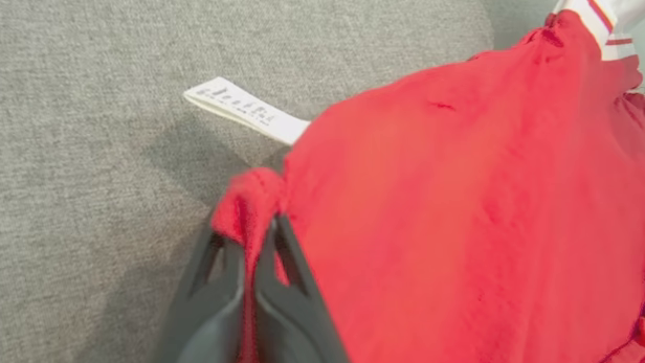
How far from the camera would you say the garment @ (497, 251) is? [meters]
The garment @ (497, 251) sits about 0.225 meters away.
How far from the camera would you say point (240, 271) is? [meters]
Point (240, 271) sits about 0.082 meters away.
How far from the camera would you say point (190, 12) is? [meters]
Point (190, 12) sits about 0.173 meters away.
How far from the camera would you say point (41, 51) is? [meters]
Point (41, 51) sits about 0.132 meters away.
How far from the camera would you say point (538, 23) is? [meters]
Point (538, 23) sits about 0.384 meters away.
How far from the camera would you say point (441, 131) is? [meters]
Point (441, 131) sits about 0.222 meters away.
